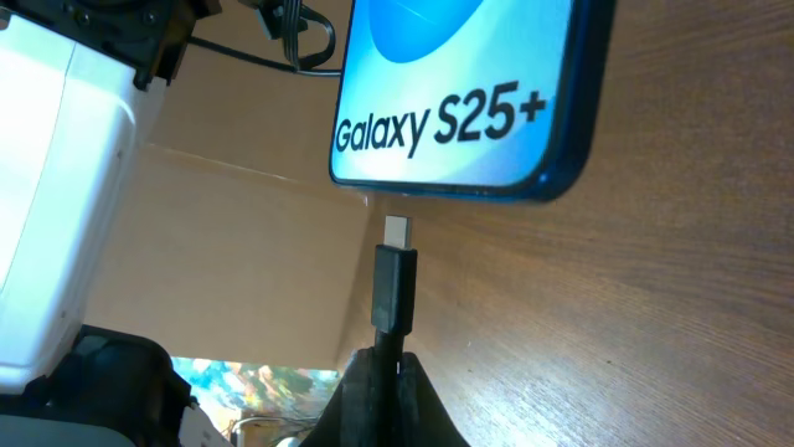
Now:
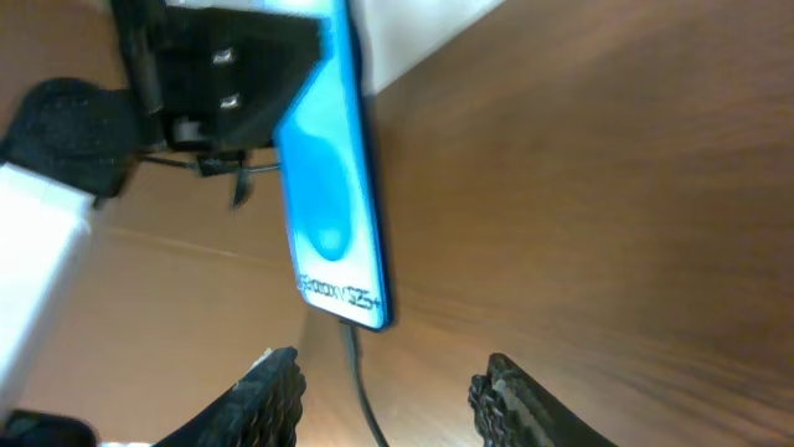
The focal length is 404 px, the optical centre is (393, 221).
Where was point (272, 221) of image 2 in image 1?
[325, 144]
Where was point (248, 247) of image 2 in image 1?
[302, 172]
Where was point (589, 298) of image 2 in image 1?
[765, 215]
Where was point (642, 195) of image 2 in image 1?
out of view
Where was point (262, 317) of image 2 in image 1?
[317, 244]
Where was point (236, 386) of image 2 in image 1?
on the gripper
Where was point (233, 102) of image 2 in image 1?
out of view
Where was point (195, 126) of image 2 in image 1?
out of view
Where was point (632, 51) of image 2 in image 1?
out of view
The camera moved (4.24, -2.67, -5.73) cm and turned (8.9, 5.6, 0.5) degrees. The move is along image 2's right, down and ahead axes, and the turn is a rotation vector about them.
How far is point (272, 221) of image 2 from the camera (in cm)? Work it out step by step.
Same point in image 1: (325, 144)
Lens distortion: small
Corrected for the turn = (325, 144) rotated by (-8.9, -5.6, -0.5) degrees = (285, 208)
Disparity in x = 285 - 272 = 13 px
Pixels from centre = 285 - 393 = -108 px
Depth = (focal length × move right - pixels from centre × move ahead) / disparity = (404 × 4.24 - (-108) × (-5.73)) / 13 = (1712.96 - 618.84) / 13 = 1094.12 / 13 = 84.2 cm
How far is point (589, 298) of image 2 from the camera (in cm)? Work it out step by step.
Same point in image 1: (765, 215)
Lens distortion: small
Corrected for the turn = (765, 215) rotated by (-8.9, -5.6, -0.5) degrees = (701, 273)
Disparity in x = 701 - 589 = 112 px
Pixels from centre = 701 - 393 = 308 px
Depth = (focal length × move right - pixels from centre × move ahead) / disparity = (404 × 4.24 - 308 × (-5.73)) / 112 = (1712.96 - (-1764.84)) / 112 = 3477.8 / 112 = 31.1 cm
